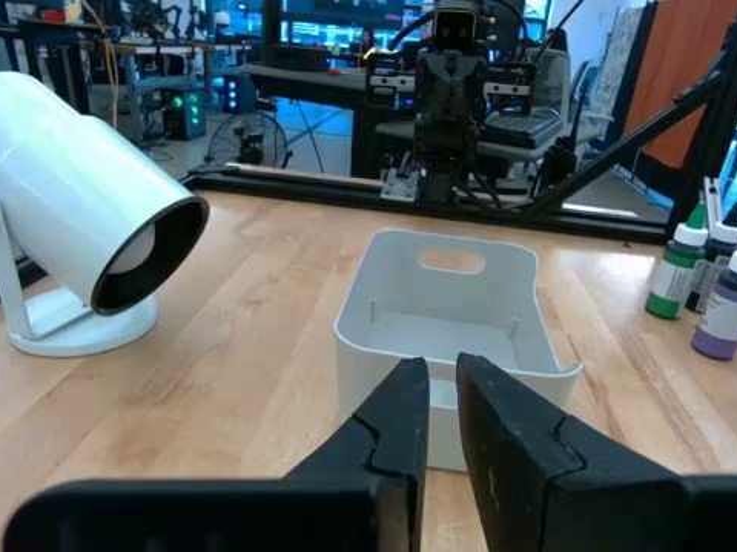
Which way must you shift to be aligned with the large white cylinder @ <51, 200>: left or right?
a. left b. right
a
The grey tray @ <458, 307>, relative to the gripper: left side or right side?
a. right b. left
a
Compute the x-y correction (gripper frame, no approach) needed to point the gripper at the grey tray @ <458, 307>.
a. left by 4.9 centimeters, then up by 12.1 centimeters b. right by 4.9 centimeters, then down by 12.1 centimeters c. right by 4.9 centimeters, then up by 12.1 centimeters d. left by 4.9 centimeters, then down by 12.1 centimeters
b
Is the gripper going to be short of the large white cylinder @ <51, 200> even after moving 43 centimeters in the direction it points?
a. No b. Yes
a
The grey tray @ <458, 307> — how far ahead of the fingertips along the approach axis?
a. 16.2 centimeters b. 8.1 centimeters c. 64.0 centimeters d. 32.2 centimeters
d
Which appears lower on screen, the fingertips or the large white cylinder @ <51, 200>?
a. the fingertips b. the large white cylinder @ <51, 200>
a
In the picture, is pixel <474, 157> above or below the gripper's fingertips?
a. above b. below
a
